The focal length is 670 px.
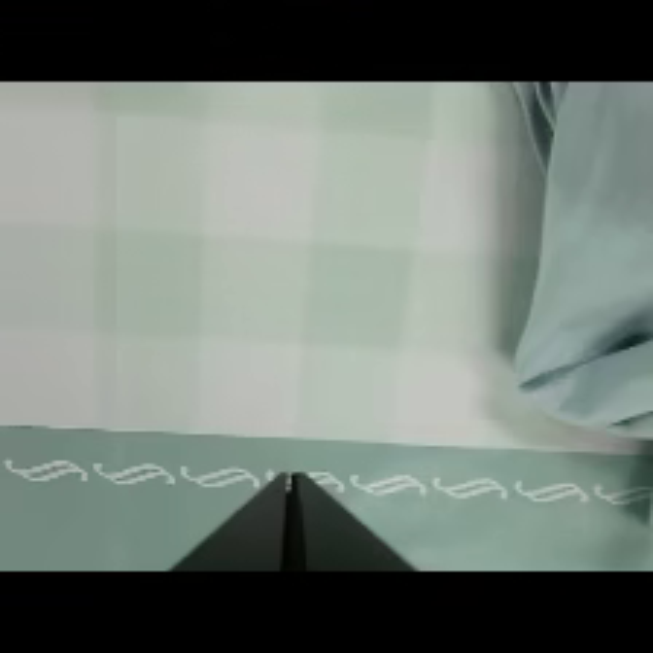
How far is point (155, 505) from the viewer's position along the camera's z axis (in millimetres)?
286

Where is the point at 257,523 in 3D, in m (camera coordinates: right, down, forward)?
(-0.006, 0.037, 0.155)

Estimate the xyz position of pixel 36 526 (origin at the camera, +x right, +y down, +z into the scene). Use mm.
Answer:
(-105, 70, 285)

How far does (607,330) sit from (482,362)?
50mm

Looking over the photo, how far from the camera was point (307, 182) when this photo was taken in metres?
0.252

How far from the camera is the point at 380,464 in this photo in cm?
28.6

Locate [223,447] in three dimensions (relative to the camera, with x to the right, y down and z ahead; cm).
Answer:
(-2.5, 3.5, 27.9)

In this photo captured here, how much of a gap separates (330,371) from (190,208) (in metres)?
0.085

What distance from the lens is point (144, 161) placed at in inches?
9.70

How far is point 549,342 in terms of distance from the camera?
0.276 m

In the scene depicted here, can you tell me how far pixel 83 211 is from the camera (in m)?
0.250

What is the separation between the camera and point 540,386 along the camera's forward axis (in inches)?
10.85

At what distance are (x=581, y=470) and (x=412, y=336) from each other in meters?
0.100

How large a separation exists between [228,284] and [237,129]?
2.25 inches

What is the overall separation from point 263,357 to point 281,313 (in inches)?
0.76

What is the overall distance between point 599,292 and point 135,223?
0.593 feet

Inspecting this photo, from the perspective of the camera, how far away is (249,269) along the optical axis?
26.0 cm

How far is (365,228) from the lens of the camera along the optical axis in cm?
25.8
